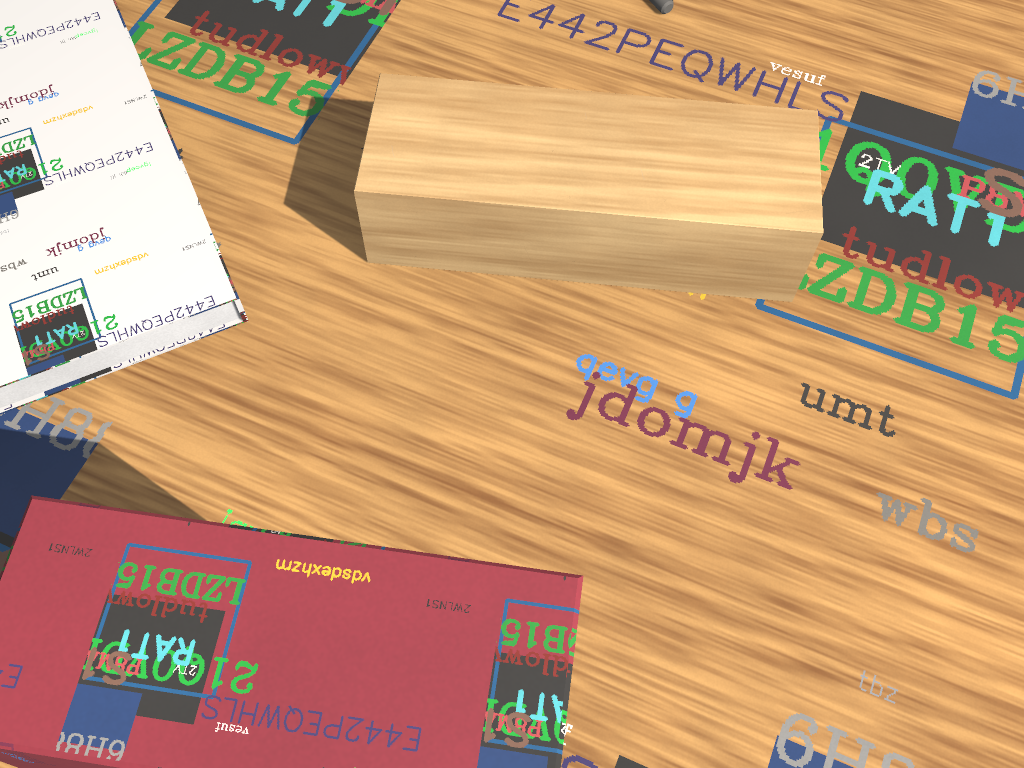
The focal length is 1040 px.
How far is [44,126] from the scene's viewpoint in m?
0.42

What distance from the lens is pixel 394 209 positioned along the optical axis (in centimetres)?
37.9

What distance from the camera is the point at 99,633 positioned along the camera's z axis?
0.504 feet

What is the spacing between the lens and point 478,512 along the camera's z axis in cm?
36.3

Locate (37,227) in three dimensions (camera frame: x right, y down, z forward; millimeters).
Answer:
(-181, -60, 398)

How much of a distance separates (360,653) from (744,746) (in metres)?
0.21

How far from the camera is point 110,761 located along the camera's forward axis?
0.15 metres

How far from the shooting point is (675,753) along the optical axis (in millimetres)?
326

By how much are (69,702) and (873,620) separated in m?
0.27

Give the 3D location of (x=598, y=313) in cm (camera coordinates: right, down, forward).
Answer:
(3.3, -2.7, 40.2)

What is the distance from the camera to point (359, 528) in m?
0.36

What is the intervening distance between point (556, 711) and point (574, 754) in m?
0.19

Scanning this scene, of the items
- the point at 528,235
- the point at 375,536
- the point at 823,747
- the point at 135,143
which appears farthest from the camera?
the point at 135,143

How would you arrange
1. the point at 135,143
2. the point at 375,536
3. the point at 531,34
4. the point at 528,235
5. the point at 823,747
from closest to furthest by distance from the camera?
1. the point at 823,747
2. the point at 375,536
3. the point at 528,235
4. the point at 135,143
5. the point at 531,34

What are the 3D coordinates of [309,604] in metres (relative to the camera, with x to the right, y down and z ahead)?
(-0.030, 0.033, 0.156)

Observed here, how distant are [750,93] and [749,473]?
18.1cm

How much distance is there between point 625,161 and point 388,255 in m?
0.10

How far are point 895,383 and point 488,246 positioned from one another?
16.1 cm

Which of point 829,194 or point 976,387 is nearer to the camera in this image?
point 976,387

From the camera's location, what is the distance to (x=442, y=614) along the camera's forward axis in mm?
156

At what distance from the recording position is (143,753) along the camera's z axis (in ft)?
0.48

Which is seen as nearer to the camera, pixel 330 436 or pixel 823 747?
pixel 823 747

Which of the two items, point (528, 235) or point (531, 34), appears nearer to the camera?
point (528, 235)
